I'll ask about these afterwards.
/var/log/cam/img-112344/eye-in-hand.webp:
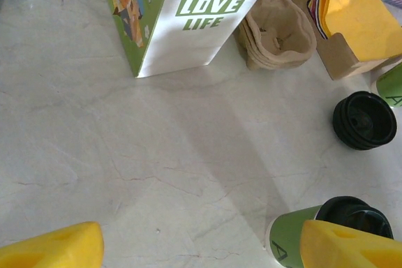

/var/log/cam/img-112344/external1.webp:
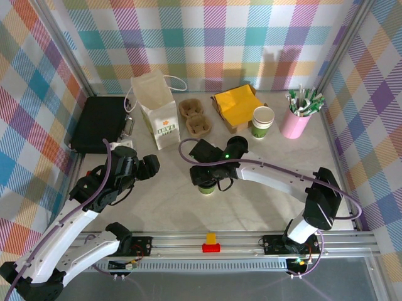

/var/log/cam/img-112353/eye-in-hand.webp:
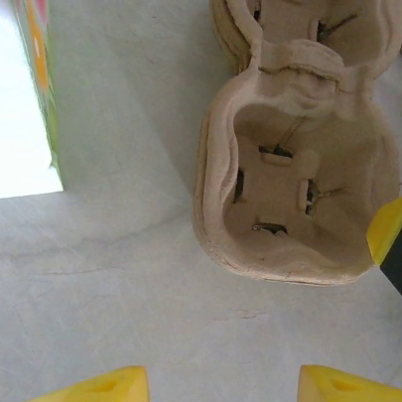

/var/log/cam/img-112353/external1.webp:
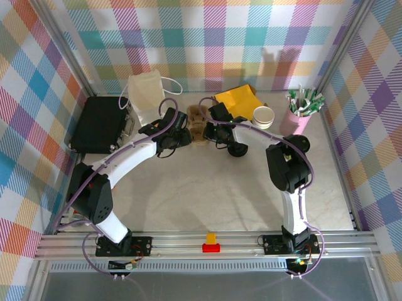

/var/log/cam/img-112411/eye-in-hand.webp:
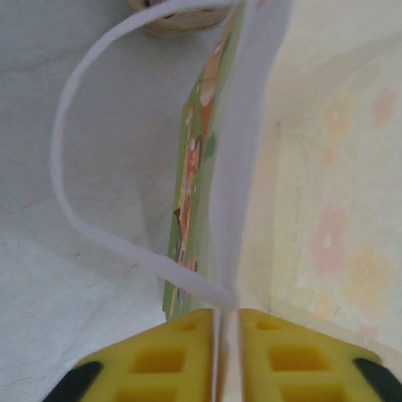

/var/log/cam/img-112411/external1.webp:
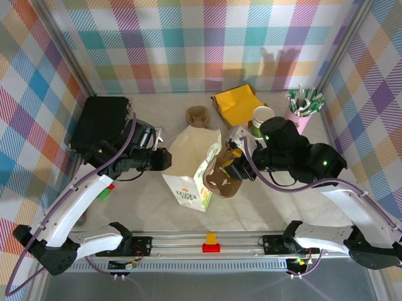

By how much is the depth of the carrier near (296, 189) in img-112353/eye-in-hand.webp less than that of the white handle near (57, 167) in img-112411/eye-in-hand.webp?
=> 2.3 in
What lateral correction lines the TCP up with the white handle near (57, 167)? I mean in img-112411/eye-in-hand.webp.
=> 6.0 in left
